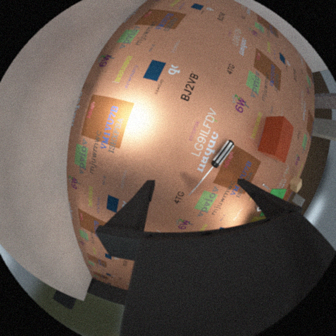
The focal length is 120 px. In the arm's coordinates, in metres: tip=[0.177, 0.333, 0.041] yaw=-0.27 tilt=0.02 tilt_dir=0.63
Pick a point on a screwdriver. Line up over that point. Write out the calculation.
Screwdriver: at (219, 157)
Where the gripper would land: (185, 158)
Gap right in the picture ≈ 0.065 m
Gap up in the picture ≈ 0.005 m
Picture right, in the arm's axes = (cos(yaw), sin(yaw)) = (cos(-0.27), sin(-0.27)) = (0.964, -0.267)
Picture up, in the arm's axes = (-sin(yaw), cos(yaw)) = (0.267, 0.964)
Move = gap right · picture right + gap up · picture up = 0.065 · (0.964, -0.267) + 0.005 · (0.267, 0.964) = (0.064, -0.013) m
Goal = tip + move = (0.177, 0.333) + (0.064, -0.013) = (0.241, 0.320) m
Length of the move = √(0.064² + (-0.013)²) = 0.065 m
Lined up before the move (within 0.02 m)? 0.065 ≥ 0.02, so no
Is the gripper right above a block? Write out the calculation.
Block: at (276, 138)
Where the gripper would land: (185, 158)
Gap right in the picture ≈ 0.191 m
Gap up in the picture ≈ 0.059 m
Picture right, in the arm's axes = (cos(yaw), sin(yaw)) = (cos(-0.27), sin(-0.27)) = (0.964, -0.267)
Picture up, in the arm's axes = (-sin(yaw), cos(yaw)) = (0.267, 0.964)
Move = gap right · picture right + gap up · picture up = 0.191 · (0.964, -0.267) + 0.059 · (0.267, 0.964) = (0.200, 0.006) m
Goal = tip + move = (0.177, 0.333) + (0.200, 0.006) = (0.377, 0.339) m
Length of the move = √(0.200² + 0.006²) = 0.200 m
Lined up (within 0.02 m)? 0.200 ≥ 0.02, so no
